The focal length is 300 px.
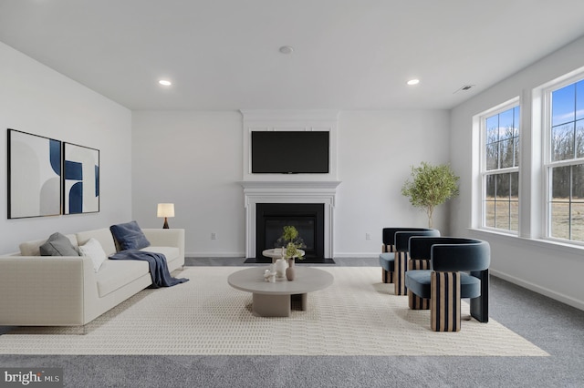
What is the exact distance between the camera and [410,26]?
113 inches

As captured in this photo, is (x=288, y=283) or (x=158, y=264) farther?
(x=158, y=264)

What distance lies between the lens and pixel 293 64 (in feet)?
12.1

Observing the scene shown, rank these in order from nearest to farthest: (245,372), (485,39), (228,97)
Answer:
(245,372) < (485,39) < (228,97)

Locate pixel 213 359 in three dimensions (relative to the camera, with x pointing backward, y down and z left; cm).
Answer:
(-222, 121, 58)

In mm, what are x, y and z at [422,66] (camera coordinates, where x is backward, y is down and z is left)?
(-3732, -1582, -1604)

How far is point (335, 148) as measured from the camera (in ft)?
18.8

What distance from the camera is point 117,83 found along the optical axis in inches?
171

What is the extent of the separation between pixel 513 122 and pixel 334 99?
104 inches

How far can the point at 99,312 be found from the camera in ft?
9.12

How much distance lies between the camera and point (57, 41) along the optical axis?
315cm

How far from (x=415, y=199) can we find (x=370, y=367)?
376 cm

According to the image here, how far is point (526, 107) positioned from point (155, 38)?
447 centimetres

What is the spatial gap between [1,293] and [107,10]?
102 inches

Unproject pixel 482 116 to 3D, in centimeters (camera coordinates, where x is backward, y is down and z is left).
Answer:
(-499, -129, -314)

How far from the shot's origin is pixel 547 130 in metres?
3.71

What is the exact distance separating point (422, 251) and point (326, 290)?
1.29 metres

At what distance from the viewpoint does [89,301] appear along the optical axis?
105 inches

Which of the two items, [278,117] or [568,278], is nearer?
[568,278]

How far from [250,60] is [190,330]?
2974 millimetres

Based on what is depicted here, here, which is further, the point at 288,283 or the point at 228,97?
the point at 228,97

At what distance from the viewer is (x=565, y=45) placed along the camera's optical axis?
326cm

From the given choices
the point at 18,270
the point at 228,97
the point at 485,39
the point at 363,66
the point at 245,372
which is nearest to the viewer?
the point at 245,372
